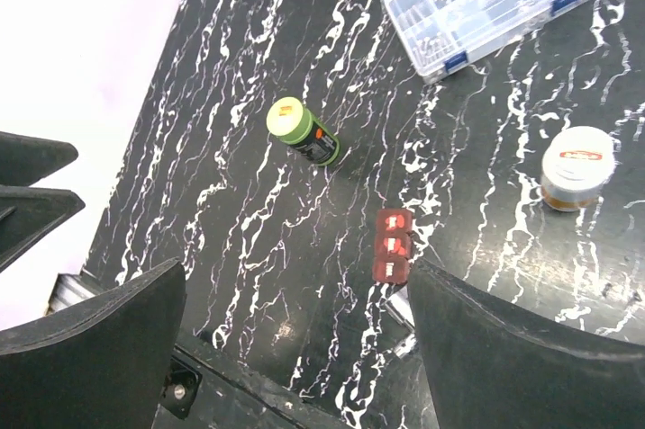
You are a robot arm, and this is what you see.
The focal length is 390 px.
distance from fingertips to the white cap at [579, 161]	27.6cm
